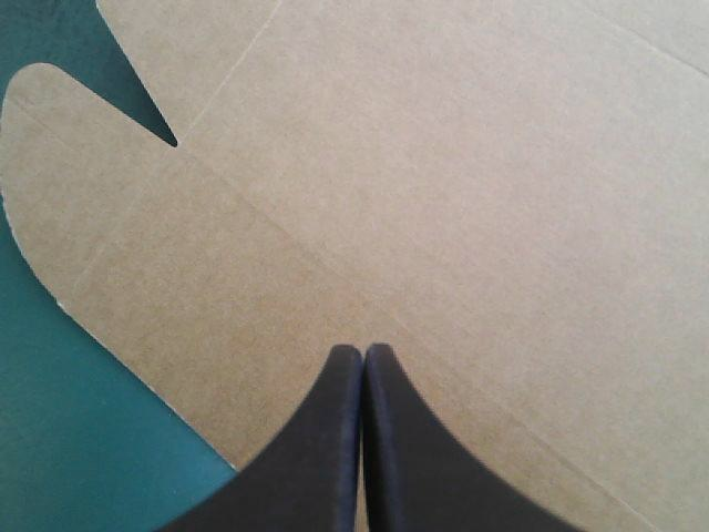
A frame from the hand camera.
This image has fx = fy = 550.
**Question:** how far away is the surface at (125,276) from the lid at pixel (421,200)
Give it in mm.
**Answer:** 150 mm.

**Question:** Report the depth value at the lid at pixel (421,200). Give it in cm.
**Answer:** 25 cm.

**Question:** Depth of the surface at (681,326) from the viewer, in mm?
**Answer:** 223 mm.

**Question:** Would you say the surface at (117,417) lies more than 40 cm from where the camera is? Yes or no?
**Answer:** No.

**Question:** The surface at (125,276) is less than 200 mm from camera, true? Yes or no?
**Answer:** No.

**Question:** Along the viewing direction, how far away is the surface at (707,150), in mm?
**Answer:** 229 mm.

